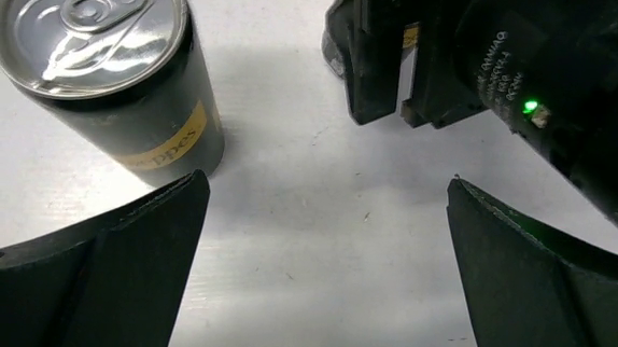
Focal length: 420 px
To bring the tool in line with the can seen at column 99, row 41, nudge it left.
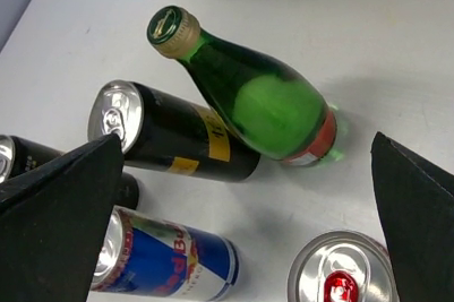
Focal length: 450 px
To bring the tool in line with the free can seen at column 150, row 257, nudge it left.
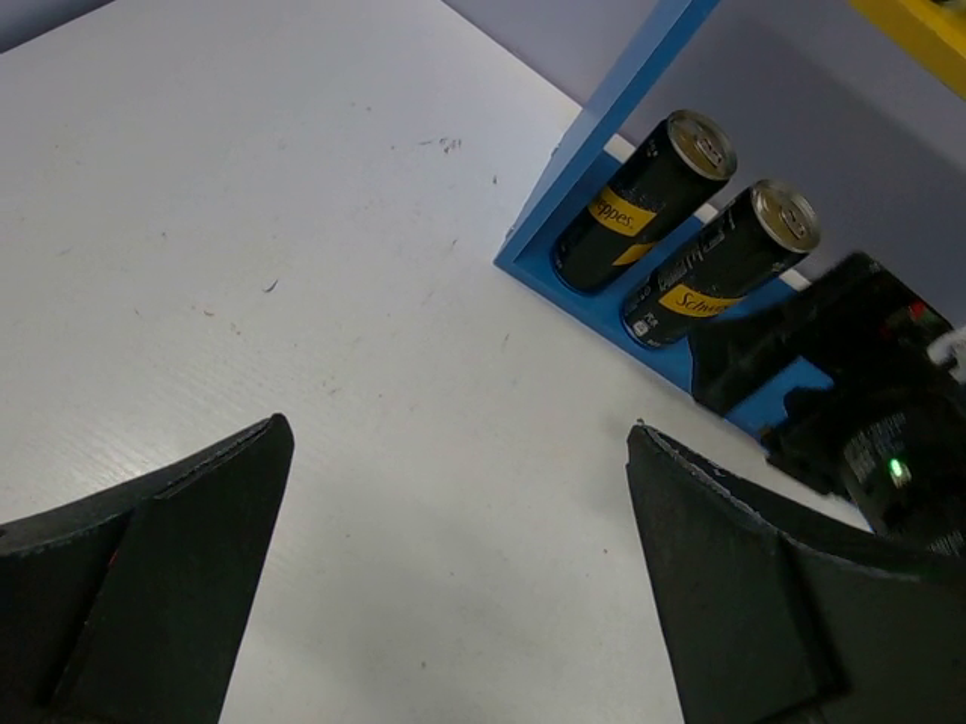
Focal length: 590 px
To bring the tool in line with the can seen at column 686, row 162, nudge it right.
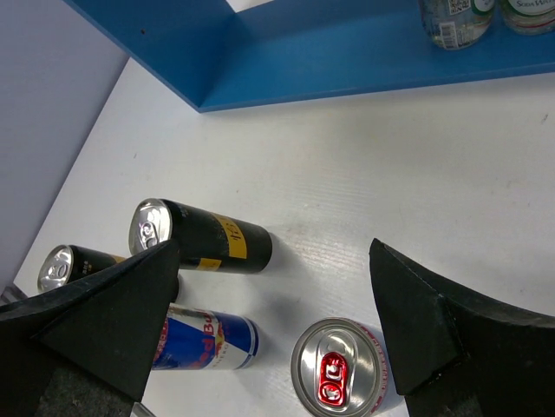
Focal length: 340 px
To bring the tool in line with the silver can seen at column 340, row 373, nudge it right.
